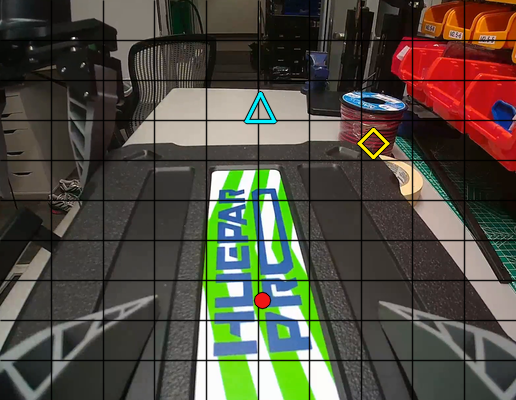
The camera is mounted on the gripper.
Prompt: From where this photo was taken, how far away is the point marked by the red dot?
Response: 11.8 cm

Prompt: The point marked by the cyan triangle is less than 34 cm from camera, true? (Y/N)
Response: N

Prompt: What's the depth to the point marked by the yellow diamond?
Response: 45.3 cm

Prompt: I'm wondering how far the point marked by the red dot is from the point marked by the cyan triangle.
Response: 63.0 cm

